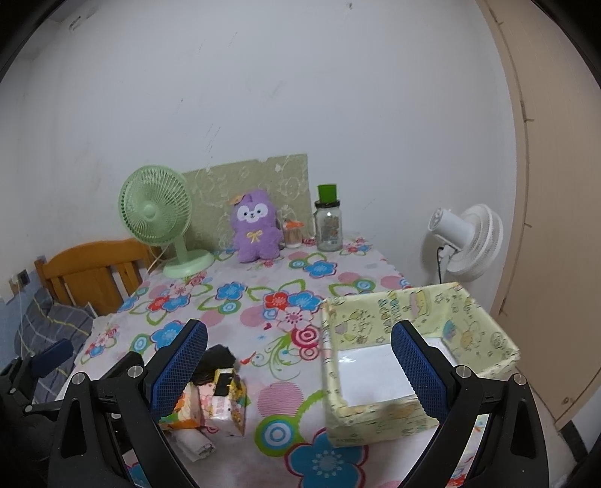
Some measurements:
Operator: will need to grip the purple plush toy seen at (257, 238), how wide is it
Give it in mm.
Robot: about 124 mm
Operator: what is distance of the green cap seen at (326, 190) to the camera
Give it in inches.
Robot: about 23.4 in
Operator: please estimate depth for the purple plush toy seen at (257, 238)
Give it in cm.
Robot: about 62.7 cm
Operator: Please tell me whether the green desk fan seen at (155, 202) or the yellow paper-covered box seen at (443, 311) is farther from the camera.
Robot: the green desk fan
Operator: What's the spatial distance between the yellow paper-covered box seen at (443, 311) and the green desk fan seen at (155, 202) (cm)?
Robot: about 61.8 cm
